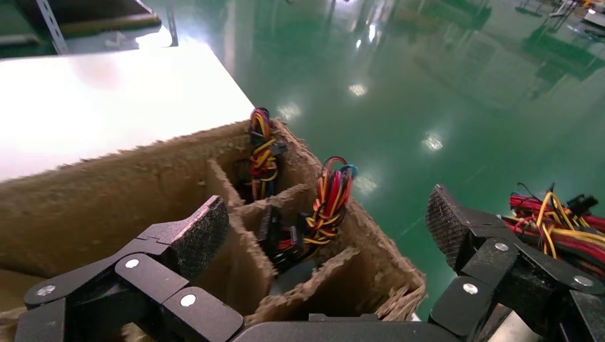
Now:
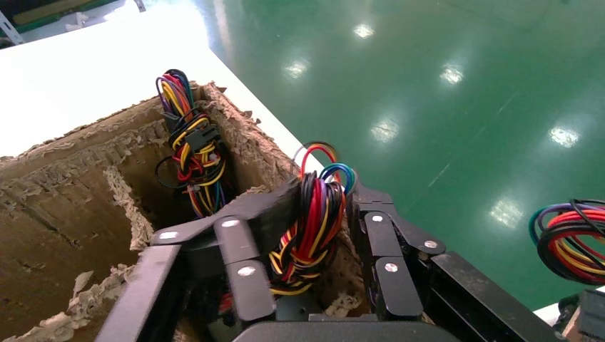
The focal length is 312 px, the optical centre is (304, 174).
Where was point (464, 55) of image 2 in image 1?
[445, 127]
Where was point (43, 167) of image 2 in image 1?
[178, 150]
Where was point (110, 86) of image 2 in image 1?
[156, 102]
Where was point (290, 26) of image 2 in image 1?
[296, 75]
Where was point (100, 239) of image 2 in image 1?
[181, 207]
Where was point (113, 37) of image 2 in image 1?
[160, 63]
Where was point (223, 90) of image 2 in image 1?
[284, 124]
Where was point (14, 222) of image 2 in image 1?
[148, 182]
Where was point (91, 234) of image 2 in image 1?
[178, 201]
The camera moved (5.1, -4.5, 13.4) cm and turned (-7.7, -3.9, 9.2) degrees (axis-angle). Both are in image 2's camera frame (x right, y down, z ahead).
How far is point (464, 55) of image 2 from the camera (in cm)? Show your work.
Match in image 1: (445, 127)
Lens distortion: small
Without the rotation = (445, 127) rotated by (7.7, 3.9, -9.2) degrees = (463, 55)
Shift in x = 463 - 464 = -1 px, too small to triangulate
Depth by eye ≈ 189.1 cm
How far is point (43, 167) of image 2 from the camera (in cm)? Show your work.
Match in image 1: (178, 150)
Lens distortion: small
Without the rotation = (178, 150) rotated by (7.7, 3.9, -9.2) degrees = (195, 127)
Shift in x = 195 - 43 = 152 px
Pixels from centre = 195 - 304 = -109 px
Depth = (focal length × move right - pixels from centre × move ahead) / shift = (312 × 5.1 - (-109) × 13.4) / 152 = (1591.2 - (-1460.6)) / 152 = 3051.8 / 152 = 20.1 cm
